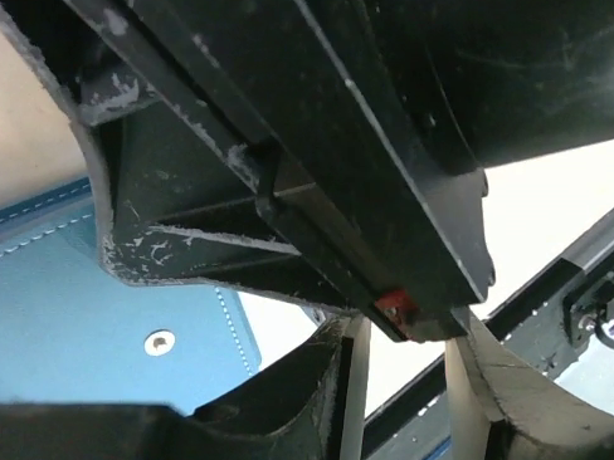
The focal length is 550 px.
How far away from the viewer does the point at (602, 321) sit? 38.6 cm
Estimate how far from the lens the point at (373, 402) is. 29.9 cm
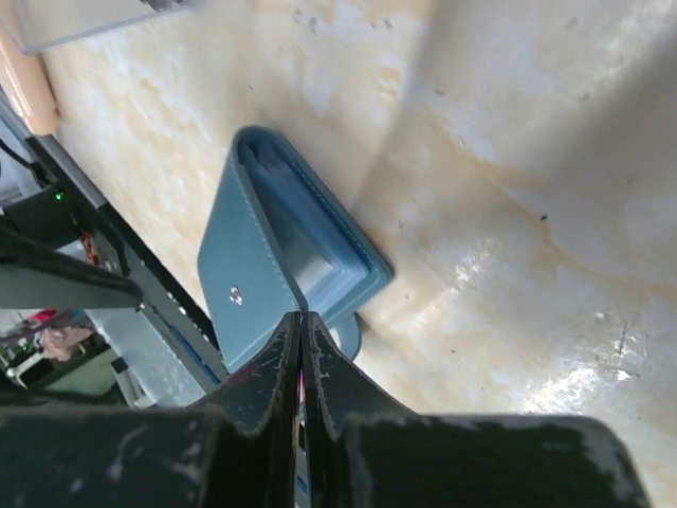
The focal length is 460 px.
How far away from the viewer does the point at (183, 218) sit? 29.1 cm
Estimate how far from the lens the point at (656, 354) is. 11.3 cm
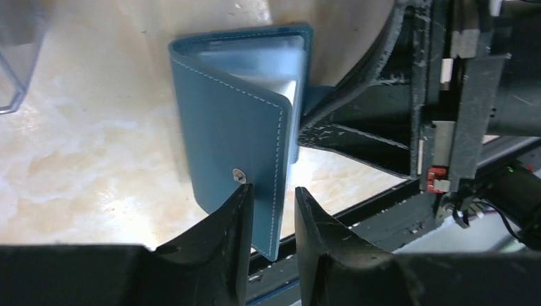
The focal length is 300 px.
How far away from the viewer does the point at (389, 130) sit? 16.3 cm
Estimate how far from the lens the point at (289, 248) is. 33.0 cm
